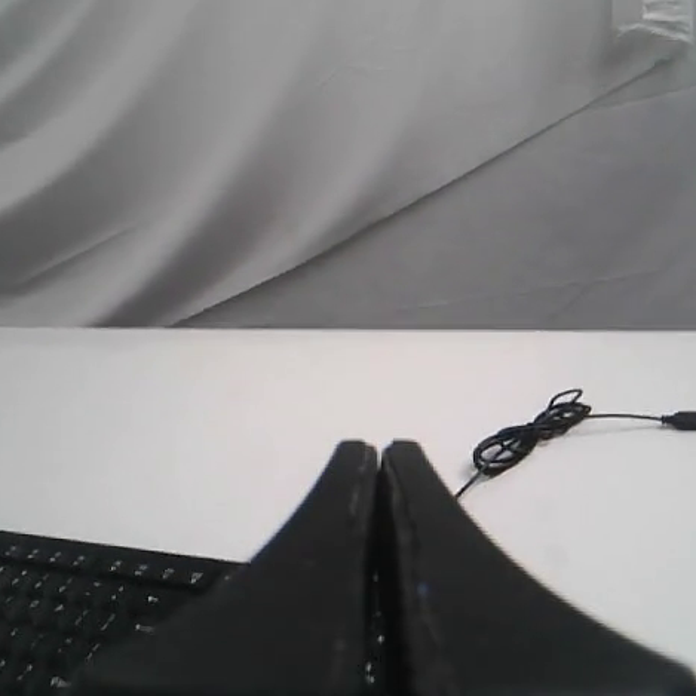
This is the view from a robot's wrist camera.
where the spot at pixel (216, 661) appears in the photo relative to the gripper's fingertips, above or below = below
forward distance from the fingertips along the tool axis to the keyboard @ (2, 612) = 24.3 cm
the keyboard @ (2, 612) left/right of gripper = left
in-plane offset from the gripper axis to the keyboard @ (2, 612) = 21.0 cm left, then 22.9 cm down
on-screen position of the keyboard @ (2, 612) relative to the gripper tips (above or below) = below
